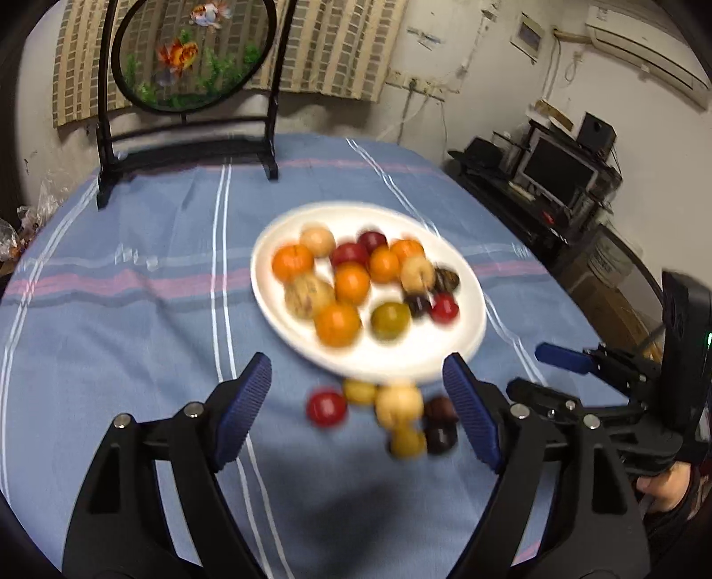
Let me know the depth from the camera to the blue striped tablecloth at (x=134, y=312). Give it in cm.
19.8
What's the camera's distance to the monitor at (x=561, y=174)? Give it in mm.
1056
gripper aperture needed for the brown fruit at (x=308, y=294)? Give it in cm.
4.2
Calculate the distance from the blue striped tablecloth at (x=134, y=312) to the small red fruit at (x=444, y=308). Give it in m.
0.312
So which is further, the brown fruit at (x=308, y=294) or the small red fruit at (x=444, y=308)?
small red fruit
